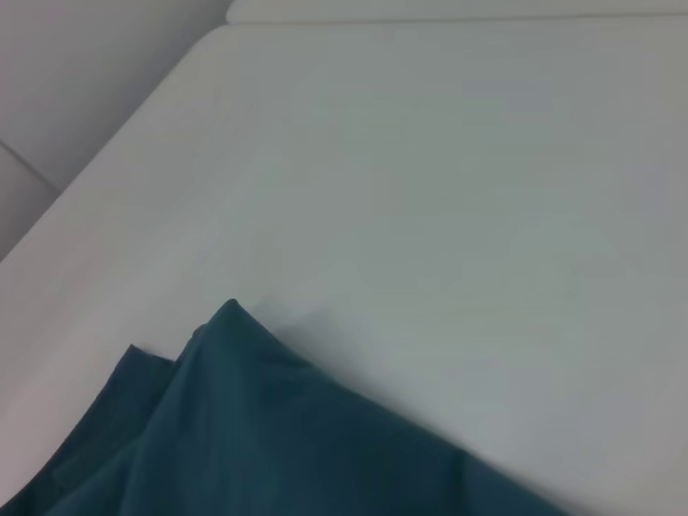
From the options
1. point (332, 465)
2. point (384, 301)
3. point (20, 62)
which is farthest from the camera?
point (20, 62)

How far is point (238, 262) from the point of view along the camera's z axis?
51.0 centimetres

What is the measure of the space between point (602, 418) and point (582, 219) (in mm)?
99

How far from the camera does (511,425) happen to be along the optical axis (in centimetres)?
32.4

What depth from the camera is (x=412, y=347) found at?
0.379 meters

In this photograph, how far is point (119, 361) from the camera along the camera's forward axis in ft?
1.704

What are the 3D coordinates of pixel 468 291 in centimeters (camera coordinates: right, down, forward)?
(5.6, 1.5, 38.1)

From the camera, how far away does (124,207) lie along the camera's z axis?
651 millimetres

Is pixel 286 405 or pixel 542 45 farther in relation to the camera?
pixel 542 45

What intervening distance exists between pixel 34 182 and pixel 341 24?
1.038 feet

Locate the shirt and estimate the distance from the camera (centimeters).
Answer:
(247, 482), 37.0 centimeters

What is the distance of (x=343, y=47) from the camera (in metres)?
0.602

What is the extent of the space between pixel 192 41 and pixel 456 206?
0.467 meters

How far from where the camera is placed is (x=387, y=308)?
0.406 m

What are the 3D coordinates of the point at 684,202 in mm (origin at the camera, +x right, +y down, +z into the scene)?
(137, -23, 341)

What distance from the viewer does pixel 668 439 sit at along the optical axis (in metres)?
0.284

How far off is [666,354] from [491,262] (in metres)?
0.099

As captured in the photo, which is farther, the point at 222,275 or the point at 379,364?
the point at 222,275
